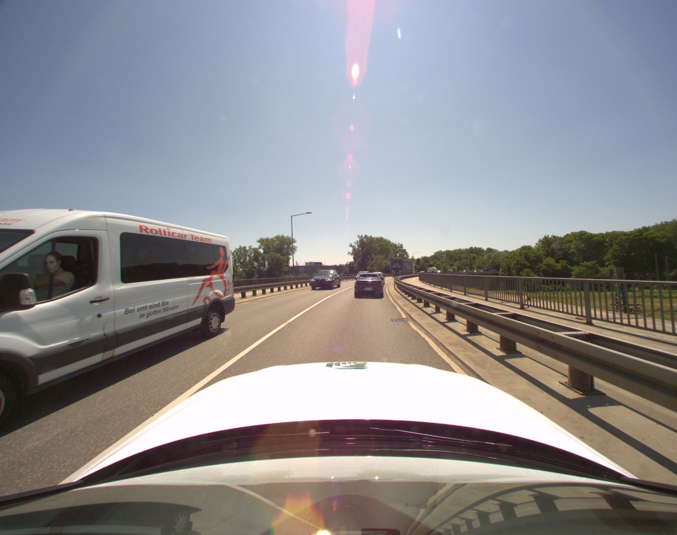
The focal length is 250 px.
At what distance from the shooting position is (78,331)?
303 centimetres

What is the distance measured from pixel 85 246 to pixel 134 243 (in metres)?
0.66

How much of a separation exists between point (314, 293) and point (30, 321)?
15.6 metres

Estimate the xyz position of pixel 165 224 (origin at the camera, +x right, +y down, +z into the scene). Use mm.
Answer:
(-3222, -741, 4603)

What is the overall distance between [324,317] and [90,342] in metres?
5.74

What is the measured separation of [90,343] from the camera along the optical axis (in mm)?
3169

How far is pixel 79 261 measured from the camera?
3.12 metres

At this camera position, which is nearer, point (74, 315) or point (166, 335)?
point (74, 315)

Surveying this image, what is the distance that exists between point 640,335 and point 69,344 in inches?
355

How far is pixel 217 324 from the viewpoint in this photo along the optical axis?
6.24m

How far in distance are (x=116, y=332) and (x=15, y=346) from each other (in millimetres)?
1033

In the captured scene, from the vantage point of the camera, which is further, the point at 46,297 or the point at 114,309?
the point at 114,309

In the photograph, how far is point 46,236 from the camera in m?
3.20

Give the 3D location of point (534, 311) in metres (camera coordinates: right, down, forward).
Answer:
(5.87, 1.37, 7.75)

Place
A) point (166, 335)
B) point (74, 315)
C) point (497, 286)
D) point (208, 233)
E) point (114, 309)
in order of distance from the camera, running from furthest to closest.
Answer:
point (497, 286) → point (208, 233) → point (166, 335) → point (114, 309) → point (74, 315)

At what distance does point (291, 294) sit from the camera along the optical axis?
59.9ft

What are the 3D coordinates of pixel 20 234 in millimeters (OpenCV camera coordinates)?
(-4339, -419, 3403)

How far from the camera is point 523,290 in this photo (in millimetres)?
7999

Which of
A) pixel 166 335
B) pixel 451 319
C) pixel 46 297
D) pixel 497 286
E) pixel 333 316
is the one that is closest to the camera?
pixel 46 297

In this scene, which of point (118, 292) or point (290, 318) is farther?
point (290, 318)

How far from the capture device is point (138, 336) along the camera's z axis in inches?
152

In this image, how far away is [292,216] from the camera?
3101 cm

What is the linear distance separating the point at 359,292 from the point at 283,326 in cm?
752
